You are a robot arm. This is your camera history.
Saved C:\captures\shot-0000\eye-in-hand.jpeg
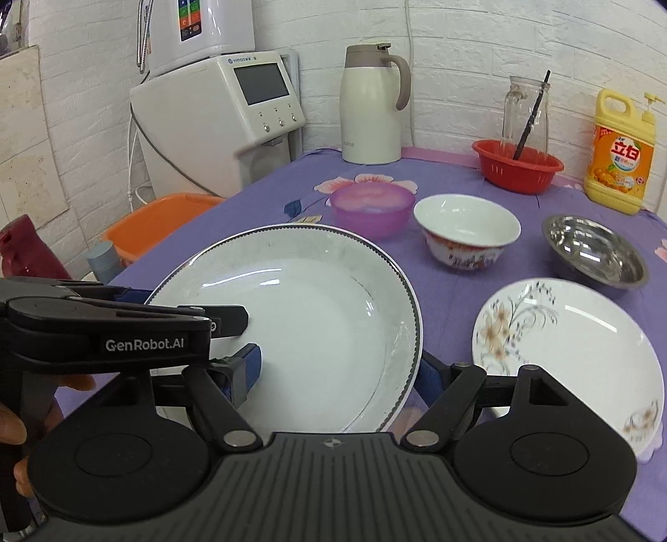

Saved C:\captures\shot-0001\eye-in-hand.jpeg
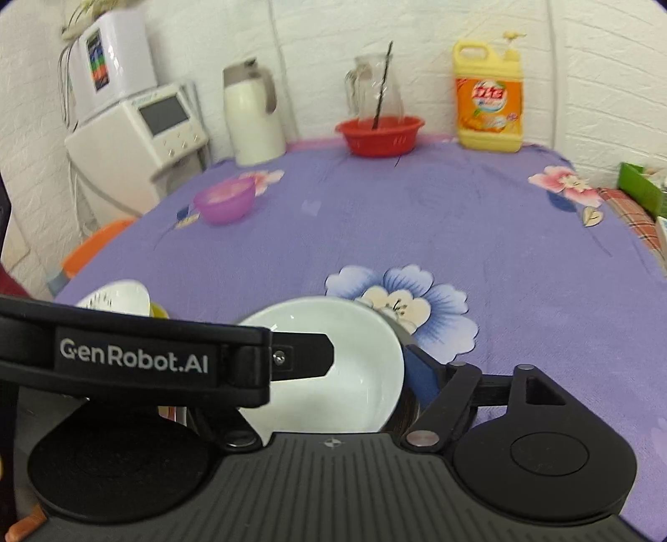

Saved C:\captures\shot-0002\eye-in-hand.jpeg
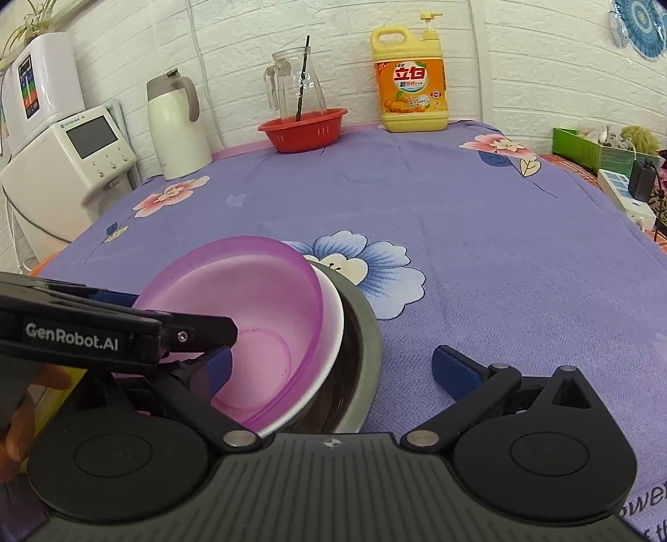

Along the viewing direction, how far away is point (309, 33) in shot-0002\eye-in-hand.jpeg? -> That's 559 millimetres.
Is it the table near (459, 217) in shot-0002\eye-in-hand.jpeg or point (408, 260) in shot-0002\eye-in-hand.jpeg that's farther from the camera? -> the table near (459, 217) in shot-0002\eye-in-hand.jpeg
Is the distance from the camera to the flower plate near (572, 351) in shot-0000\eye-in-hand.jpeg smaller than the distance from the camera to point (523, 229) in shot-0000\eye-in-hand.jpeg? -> Yes.
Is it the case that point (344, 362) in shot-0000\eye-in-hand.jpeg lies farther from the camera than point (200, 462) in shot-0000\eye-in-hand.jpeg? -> Yes.
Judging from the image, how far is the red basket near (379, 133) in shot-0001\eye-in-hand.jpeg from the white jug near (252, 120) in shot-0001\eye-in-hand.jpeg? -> Best guess: 305 millimetres.
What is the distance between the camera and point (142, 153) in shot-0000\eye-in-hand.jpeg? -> 803 millimetres from the camera.
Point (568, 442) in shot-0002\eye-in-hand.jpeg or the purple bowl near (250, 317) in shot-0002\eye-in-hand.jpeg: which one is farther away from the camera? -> The purple bowl near (250, 317) in shot-0002\eye-in-hand.jpeg, it's more distant.
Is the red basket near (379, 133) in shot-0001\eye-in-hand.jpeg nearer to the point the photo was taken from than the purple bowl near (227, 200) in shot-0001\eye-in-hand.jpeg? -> No.
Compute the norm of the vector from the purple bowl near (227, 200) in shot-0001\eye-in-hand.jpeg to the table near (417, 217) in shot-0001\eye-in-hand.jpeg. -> 255 millimetres
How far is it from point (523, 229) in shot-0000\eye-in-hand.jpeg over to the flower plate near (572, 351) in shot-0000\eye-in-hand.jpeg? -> Roughly 217 millimetres.
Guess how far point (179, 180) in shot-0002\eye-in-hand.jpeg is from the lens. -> Roughly 610 millimetres.
